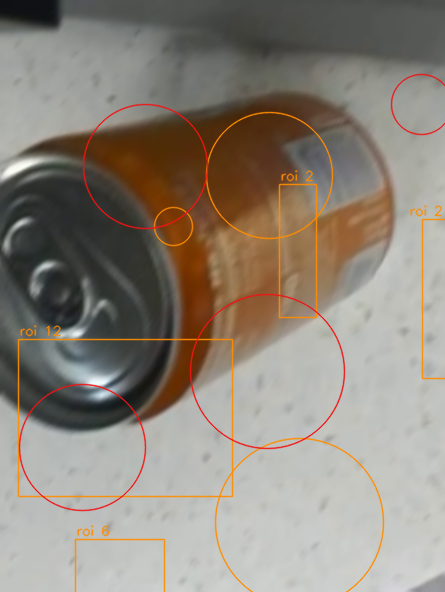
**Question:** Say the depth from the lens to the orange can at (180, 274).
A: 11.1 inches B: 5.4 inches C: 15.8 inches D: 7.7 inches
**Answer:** D

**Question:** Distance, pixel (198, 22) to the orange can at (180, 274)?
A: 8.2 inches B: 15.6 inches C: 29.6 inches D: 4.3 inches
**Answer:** D

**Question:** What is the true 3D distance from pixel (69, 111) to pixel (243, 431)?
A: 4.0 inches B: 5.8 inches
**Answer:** A

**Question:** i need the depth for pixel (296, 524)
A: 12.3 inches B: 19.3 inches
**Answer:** A

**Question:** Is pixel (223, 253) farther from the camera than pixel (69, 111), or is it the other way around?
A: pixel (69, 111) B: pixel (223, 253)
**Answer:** A

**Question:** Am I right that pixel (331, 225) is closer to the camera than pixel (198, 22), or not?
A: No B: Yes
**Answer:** B

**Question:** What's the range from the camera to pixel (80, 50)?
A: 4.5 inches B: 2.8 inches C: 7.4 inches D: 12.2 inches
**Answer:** D

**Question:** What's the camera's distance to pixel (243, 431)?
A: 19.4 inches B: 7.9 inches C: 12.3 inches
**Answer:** C

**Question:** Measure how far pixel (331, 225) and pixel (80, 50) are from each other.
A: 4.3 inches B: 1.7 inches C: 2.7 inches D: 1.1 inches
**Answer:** A

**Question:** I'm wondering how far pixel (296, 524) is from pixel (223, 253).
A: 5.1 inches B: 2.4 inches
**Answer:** A

